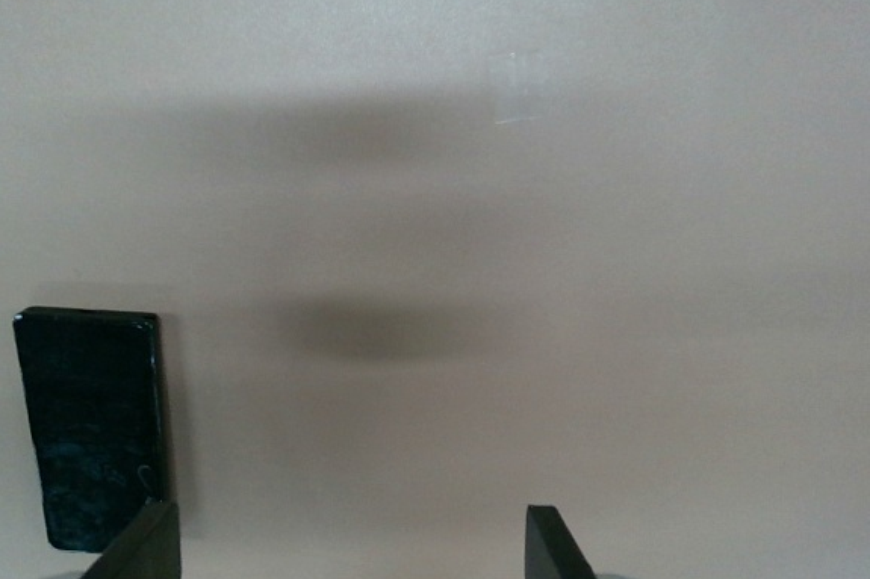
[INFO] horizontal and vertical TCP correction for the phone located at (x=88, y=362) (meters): 0.15 left, 0.02 up
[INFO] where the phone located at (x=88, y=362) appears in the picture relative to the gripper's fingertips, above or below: above
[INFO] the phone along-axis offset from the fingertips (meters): 0.14
